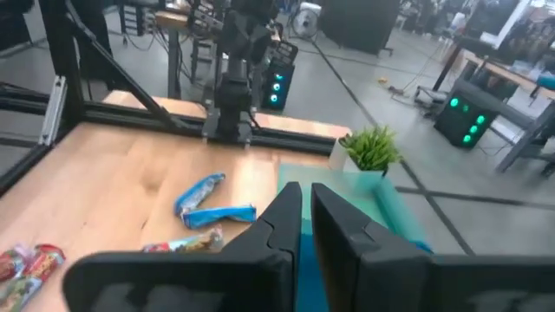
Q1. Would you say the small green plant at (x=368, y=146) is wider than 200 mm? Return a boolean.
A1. false

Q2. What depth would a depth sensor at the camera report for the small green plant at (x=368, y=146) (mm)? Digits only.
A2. 634

